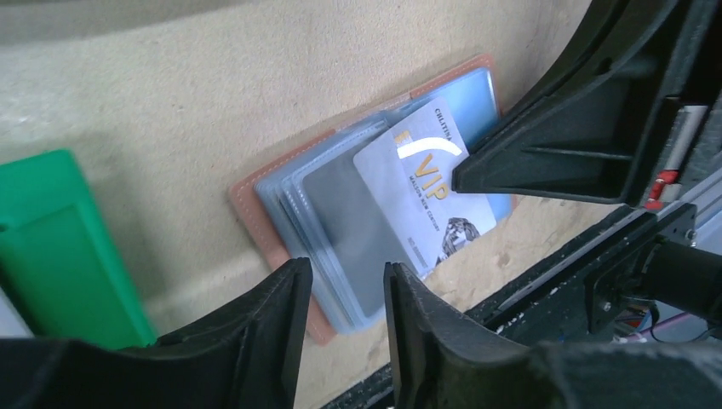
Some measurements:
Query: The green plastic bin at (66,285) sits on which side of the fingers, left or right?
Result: left
